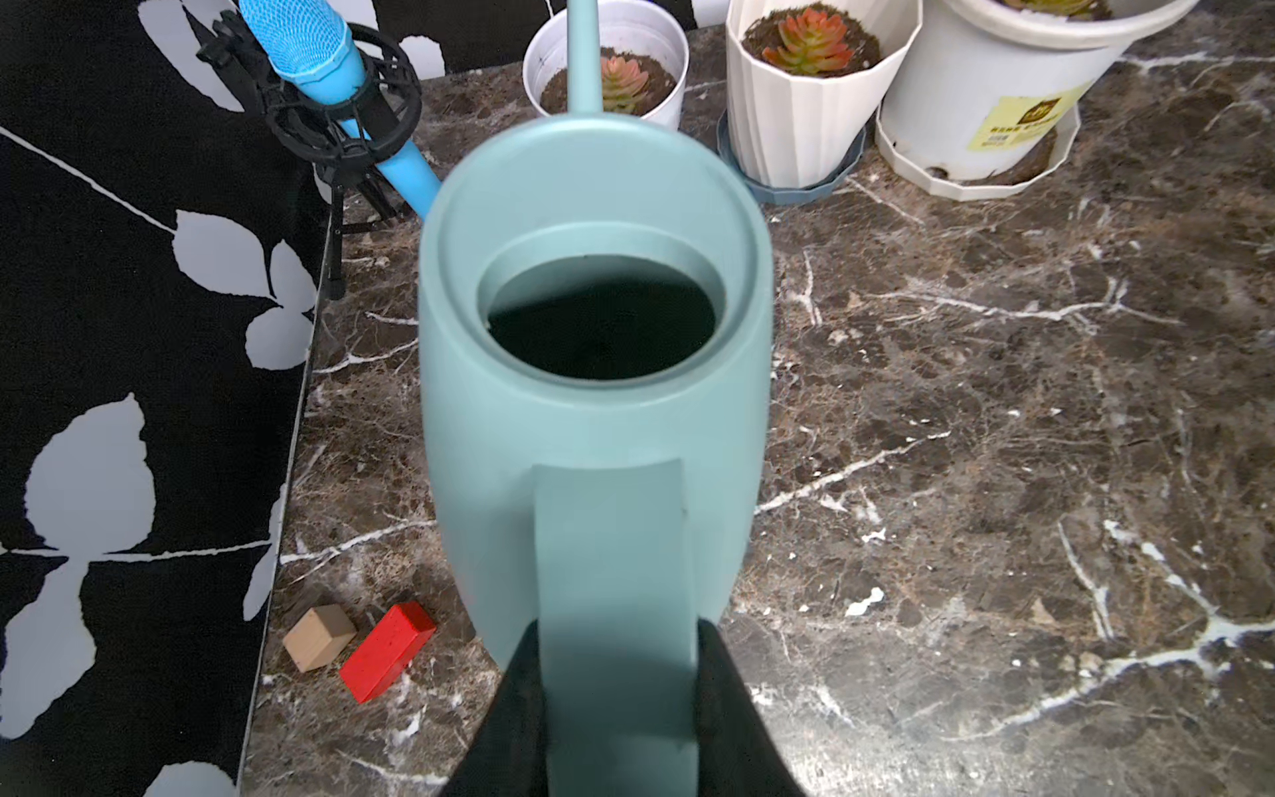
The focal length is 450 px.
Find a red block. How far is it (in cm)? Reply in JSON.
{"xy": [386, 652], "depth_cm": 31.7}
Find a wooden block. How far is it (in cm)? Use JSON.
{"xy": [319, 635], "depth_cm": 32.4}
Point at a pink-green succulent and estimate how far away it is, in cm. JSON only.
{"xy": [625, 80], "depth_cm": 35.9}
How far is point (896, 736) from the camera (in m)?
0.286
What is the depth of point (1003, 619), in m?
0.297
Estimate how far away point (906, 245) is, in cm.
38.9
